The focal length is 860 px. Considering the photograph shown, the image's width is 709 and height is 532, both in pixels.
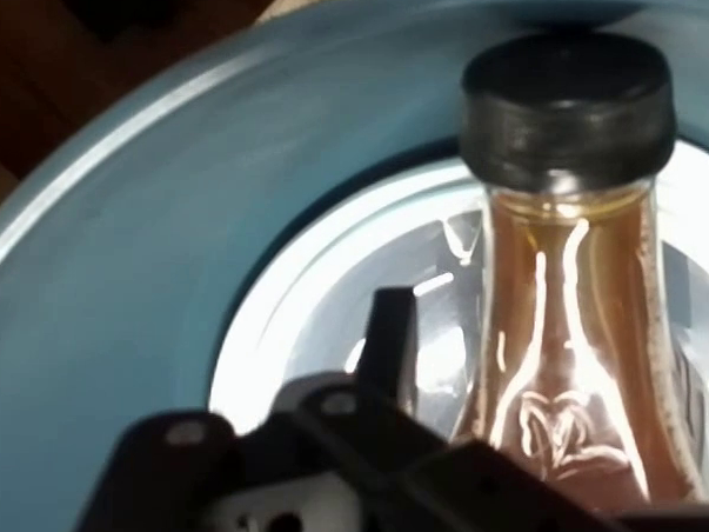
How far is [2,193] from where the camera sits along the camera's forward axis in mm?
1074

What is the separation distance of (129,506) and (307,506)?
2.5 centimetres

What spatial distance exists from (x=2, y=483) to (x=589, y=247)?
0.151 metres

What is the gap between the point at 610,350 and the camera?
0.554 ft

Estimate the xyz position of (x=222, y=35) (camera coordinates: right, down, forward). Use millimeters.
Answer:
(-163, -293, 1128)

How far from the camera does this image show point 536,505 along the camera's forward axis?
0.289ft

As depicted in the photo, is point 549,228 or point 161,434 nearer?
point 161,434

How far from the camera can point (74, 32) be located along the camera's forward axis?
1.163m

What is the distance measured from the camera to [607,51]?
153mm

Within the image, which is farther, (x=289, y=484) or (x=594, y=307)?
(x=594, y=307)

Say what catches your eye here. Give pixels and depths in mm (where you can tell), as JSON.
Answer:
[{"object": "bottle", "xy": [573, 306], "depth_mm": 166}, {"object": "blue bowl", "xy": [119, 285]}]

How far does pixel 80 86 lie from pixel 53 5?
4.17 inches

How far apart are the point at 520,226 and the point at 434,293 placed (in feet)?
0.329

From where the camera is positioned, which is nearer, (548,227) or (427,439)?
(427,439)

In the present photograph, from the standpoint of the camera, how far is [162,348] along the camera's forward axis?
0.256 metres

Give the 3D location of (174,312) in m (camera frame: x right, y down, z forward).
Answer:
(-0.049, 0.013, 0.252)

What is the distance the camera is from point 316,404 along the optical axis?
118 mm

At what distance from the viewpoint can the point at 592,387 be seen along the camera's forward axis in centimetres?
17.1
